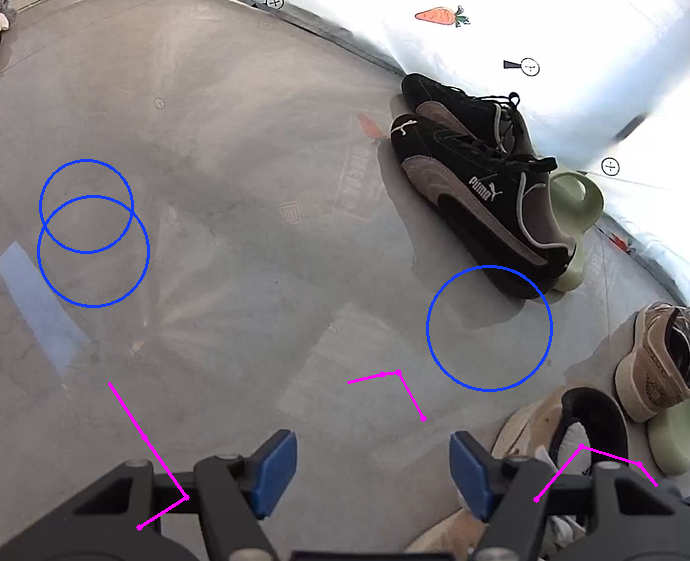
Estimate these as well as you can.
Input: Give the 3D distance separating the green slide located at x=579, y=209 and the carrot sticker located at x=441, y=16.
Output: 33 centimetres.
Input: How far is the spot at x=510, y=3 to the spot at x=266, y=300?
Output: 49 centimetres.
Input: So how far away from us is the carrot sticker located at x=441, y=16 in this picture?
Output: 49 centimetres.
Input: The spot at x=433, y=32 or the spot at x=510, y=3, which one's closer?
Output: The spot at x=510, y=3.
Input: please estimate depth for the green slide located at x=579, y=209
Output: 49 centimetres.
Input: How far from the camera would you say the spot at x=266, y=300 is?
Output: 29 centimetres.
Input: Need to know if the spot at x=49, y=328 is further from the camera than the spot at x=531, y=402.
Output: No.
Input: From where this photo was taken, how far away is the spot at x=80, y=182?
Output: 29 centimetres.
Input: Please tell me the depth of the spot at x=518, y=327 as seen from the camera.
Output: 37 centimetres.
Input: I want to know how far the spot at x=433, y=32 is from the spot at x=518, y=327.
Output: 43 centimetres.
